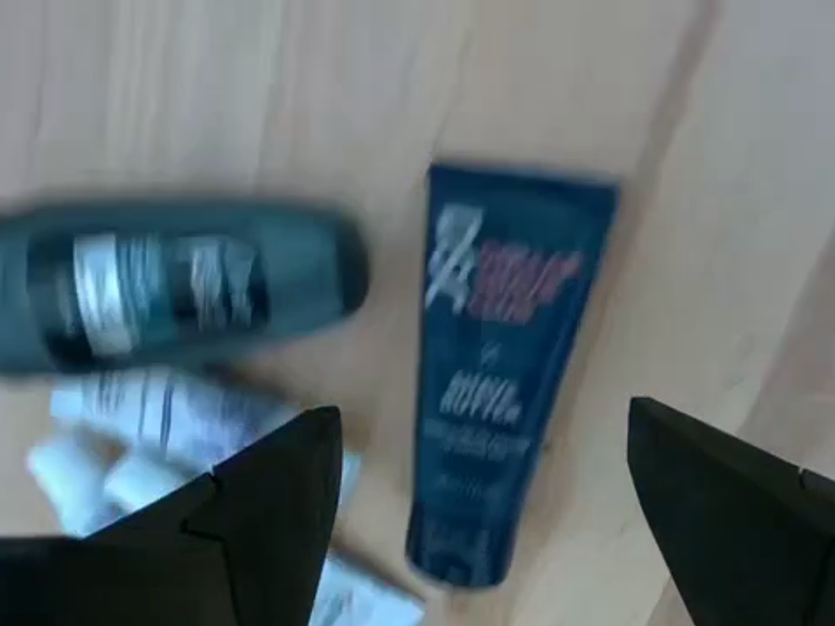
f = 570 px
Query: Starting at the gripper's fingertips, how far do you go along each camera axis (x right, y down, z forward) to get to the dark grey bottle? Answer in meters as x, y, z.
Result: -0.094, -0.027, 0.021
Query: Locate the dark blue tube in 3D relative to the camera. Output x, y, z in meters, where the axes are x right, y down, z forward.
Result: 0.021, -0.022, 0.133
